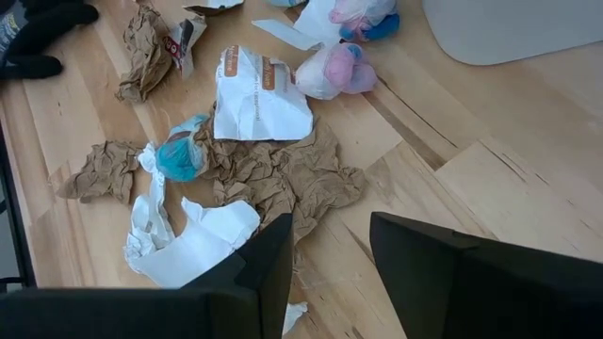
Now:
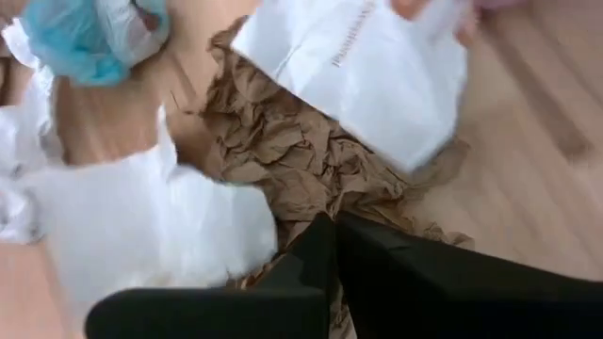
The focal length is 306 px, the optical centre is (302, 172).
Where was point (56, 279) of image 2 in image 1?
hidden
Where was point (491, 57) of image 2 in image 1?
[385, 124]
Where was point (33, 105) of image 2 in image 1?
[155, 192]
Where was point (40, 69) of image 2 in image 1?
[158, 174]
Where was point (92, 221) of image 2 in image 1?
[186, 253]
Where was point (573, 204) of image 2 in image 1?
[441, 191]
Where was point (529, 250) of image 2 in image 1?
[424, 220]
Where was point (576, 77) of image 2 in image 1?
[427, 126]
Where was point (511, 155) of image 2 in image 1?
[404, 172]
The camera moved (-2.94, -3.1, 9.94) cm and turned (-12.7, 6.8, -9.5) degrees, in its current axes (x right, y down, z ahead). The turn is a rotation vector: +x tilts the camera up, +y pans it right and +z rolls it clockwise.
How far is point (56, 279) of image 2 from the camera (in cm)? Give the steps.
In image 1: hidden, so can't triangulate
Depth ≈ 15.0 cm
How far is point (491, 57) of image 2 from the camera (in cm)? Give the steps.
In image 1: (385, 124)
Lens distortion: small
Corrected for the turn = (385, 124) rotated by (12.7, -6.8, 9.5) degrees = (363, 66)
Shift in x = 363 - 491 = -128 px
Pixels from centre = 363 - 302 = 61 px
Depth = (focal length × move right - pixels from centre × move ahead) / shift = (306 × (-2.94) - 61 × 9.94) / (-128) = (-899.64 - 606.34) / (-128) = -1505.98 / (-128) = 11.8 cm
